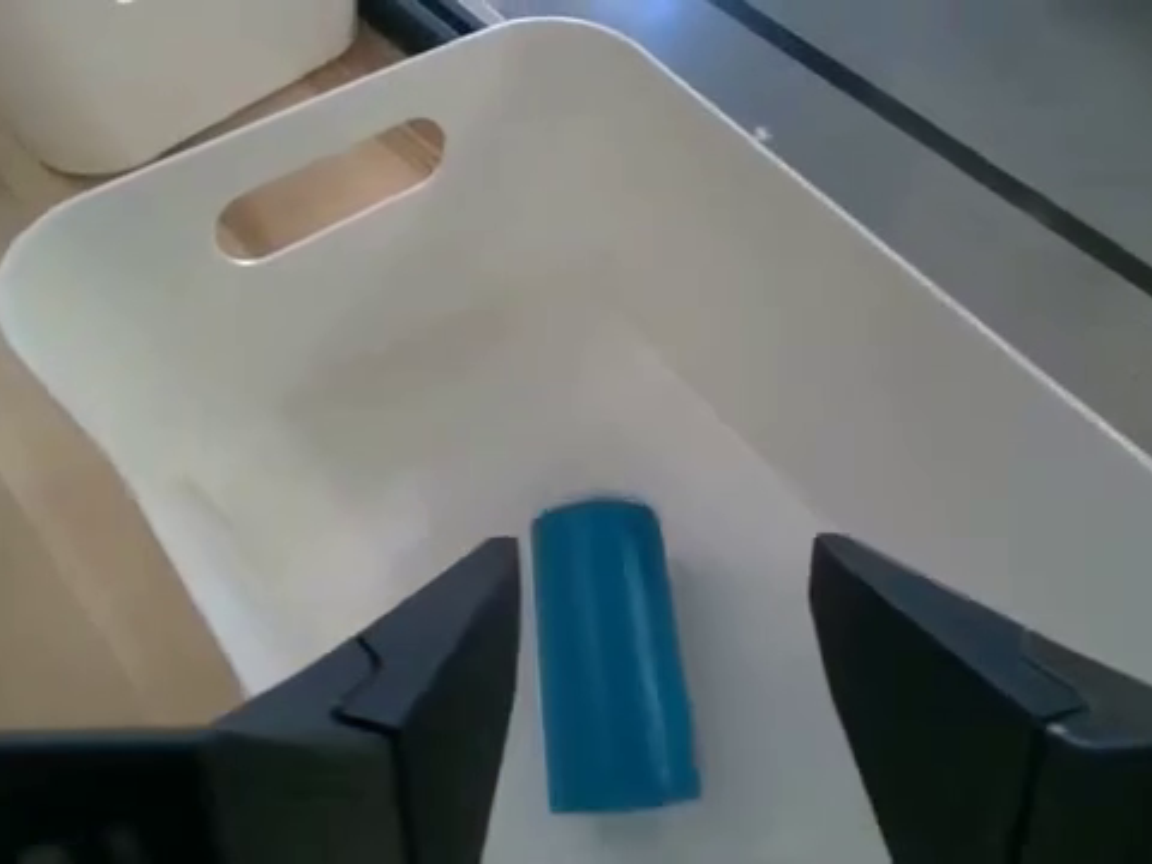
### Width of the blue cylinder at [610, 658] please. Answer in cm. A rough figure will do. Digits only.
3

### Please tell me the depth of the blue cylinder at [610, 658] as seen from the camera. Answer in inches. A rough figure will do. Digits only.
6

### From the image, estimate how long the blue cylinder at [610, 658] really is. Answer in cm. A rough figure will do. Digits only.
6

